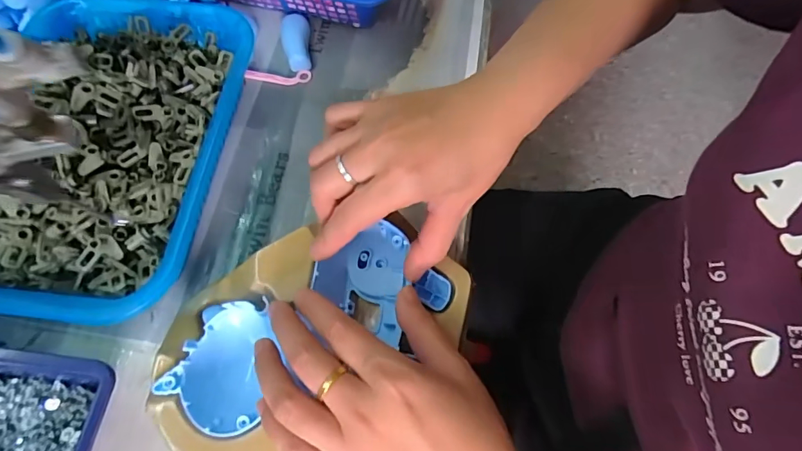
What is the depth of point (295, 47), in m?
0.415
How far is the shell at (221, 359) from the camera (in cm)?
26.9
